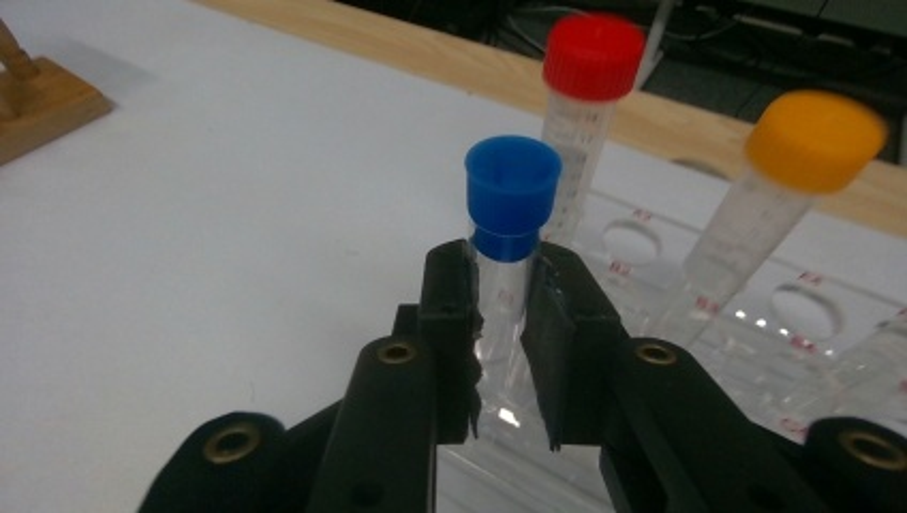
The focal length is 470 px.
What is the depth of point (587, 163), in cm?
12.1
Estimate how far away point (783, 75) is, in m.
1.46
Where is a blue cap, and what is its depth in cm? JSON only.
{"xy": [512, 161], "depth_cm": 6.7}
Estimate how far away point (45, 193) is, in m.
0.25
